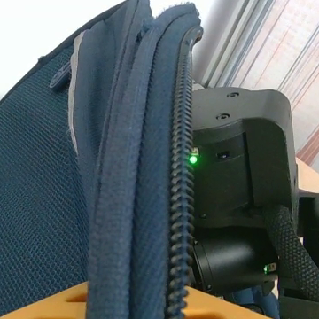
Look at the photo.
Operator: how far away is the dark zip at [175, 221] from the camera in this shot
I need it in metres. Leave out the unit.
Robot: 0.067
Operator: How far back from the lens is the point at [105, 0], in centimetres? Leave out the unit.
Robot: 51.5
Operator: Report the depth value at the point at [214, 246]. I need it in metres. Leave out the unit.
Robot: 0.179
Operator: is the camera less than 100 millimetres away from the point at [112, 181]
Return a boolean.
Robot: true
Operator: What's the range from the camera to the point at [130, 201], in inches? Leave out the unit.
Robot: 2.7
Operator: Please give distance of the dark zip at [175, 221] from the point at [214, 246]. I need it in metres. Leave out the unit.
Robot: 0.119
